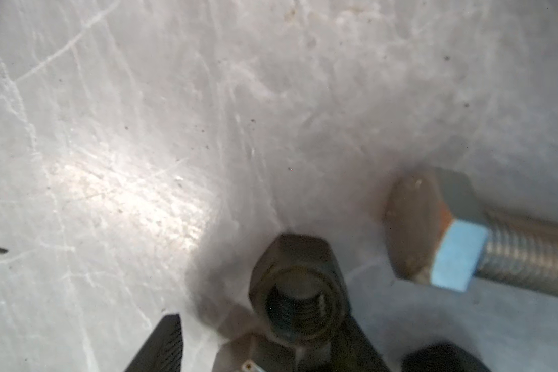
[request] hey, in this photo is the silver nut at (254,367) on the left or right side of the silver bolt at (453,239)?
[reply] left
[request] With fingertips that can travel 0.04 meters in a straight line, would the gripper manage to reach the dark hexagonal nut at (298,289)?
[reply] yep
[request] Direction in the image for moving the silver bolt to the silver nut at (254,367)? Answer up or down.
[reply] down
